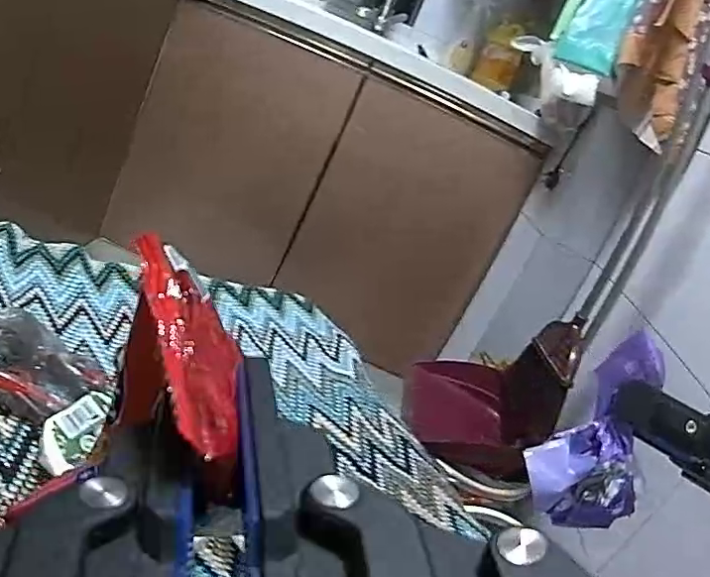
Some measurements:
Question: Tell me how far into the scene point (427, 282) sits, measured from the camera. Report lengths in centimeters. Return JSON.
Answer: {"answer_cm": 146}

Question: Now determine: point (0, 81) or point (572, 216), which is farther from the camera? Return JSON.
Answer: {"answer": "point (572, 216)"}

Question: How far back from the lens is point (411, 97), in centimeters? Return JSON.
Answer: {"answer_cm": 129}

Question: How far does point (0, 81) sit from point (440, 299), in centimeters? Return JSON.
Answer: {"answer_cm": 109}

